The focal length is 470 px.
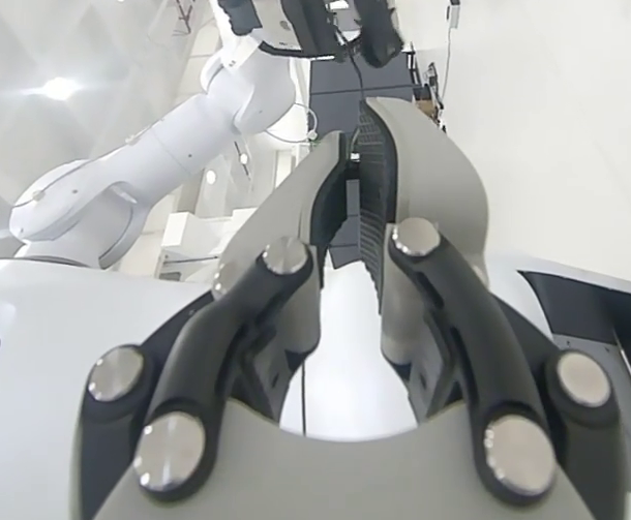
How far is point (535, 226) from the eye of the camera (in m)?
2.308

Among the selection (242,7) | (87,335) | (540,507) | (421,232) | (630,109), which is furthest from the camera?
(630,109)

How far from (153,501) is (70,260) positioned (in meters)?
0.577

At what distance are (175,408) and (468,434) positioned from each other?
0.039m

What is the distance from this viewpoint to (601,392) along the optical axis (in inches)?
2.85

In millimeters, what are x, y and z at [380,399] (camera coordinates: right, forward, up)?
(48, 365, -91)

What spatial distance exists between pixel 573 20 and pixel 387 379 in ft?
5.744

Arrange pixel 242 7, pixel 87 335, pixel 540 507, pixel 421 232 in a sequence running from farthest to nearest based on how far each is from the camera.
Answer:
pixel 87 335
pixel 242 7
pixel 421 232
pixel 540 507

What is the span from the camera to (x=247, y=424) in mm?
72

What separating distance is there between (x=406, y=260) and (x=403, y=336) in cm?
1.8

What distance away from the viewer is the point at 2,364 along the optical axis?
0.441 m

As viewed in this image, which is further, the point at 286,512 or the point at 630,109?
the point at 630,109

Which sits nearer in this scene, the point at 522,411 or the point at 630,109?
the point at 522,411

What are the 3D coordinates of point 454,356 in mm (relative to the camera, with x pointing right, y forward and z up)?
(22, 78, -14)

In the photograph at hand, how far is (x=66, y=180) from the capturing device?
58.5 centimetres

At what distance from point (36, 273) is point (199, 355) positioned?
48.3 centimetres

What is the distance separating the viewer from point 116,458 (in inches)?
2.93

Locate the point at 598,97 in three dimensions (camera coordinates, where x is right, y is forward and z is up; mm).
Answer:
(1009, 1466, 564)

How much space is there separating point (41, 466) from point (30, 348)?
0.308ft

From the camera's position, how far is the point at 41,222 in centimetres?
56.2

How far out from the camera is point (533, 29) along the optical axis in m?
1.858

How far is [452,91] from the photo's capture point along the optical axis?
369.8 centimetres
